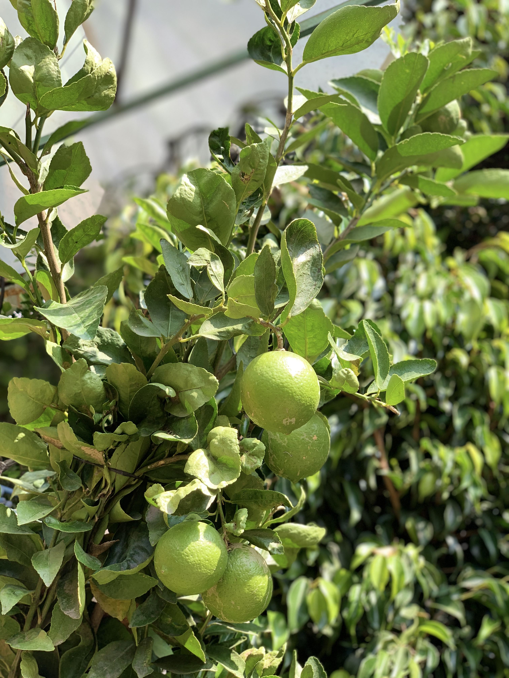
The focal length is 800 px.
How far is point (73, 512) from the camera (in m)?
0.648
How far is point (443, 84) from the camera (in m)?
0.832
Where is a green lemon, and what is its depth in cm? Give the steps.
Position in the image: (280, 391)
Opposite edges: (267, 352), (293, 430)
Apparent span = √((293 − 267)² + (430 − 352)²) = 82 px
Physical span ≈ 5.9 cm
Distance = focal length × physical span / apparent span = 800 × 5.9 / 82 = 57.6 cm
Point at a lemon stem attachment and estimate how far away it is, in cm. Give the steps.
Position in the image: (222, 516)
Opposite edges: (219, 490), (226, 545)
Apparent span = √((226 − 219)² + (545 − 490)²) = 55 px
Physical span ≈ 4.3 cm
Distance = focal length × physical span / apparent span = 800 × 4.3 / 55 = 62.5 cm
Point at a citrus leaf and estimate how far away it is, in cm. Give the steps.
Position in the image: (301, 265)
Opposite edges: (300, 312), (301, 219)
Apparent span = √((301 − 300)² + (312 − 219)²) = 93 px
Physical span ≈ 7.2 cm
Distance = focal length × physical span / apparent span = 800 × 7.2 / 93 = 61.9 cm
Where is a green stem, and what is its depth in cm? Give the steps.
Position in the image: (282, 137)
Opposite edges: (252, 253), (268, 3)
Apparent span = √((268 − 252)² + (253 − 3)²) = 251 px
Physical span ≈ 21.9 cm
Distance = focal length × physical span / apparent span = 800 × 21.9 / 251 = 69.8 cm
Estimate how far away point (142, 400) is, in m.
0.634
